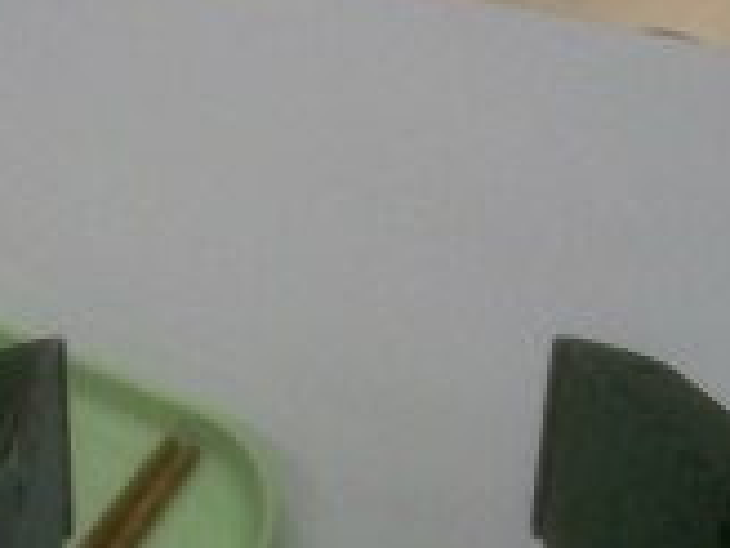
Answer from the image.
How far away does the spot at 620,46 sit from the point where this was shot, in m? 0.381 m
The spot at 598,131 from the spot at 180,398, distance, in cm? 17.8 cm
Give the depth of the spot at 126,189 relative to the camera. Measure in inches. 12.9 in
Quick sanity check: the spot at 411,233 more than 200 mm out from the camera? yes
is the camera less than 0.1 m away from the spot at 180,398 no
